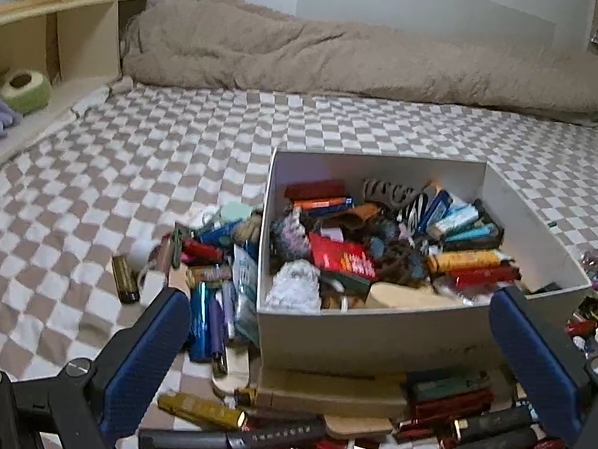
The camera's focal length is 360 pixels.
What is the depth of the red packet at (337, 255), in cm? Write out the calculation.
Real size ≈ 6.4 cm
Edge pixels: (311, 249), (372, 264)
Apparent size = √((372 - 311)² + (264 - 249)²) = 63 px
Depth = focal length · real size / apparent size = 360 · 6.4 / 63 = 36.6 cm
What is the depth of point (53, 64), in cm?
85.7
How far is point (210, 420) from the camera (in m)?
0.224
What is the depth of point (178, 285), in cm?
33.8
